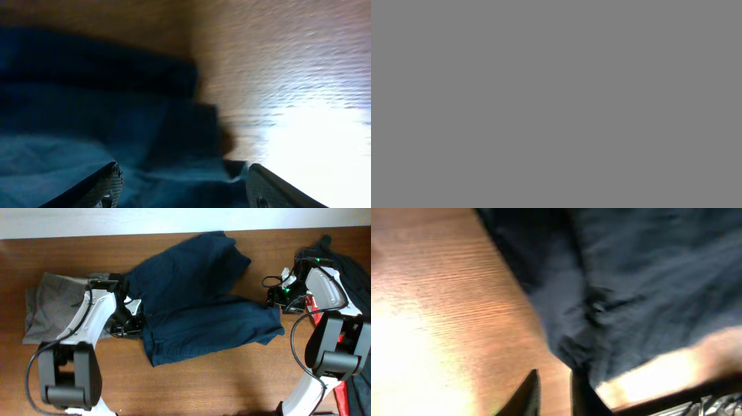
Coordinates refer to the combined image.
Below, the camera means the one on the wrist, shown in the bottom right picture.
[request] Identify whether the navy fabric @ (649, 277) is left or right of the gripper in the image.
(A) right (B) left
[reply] A
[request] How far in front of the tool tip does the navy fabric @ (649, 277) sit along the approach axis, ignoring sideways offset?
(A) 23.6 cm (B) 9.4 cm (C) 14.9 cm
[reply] B
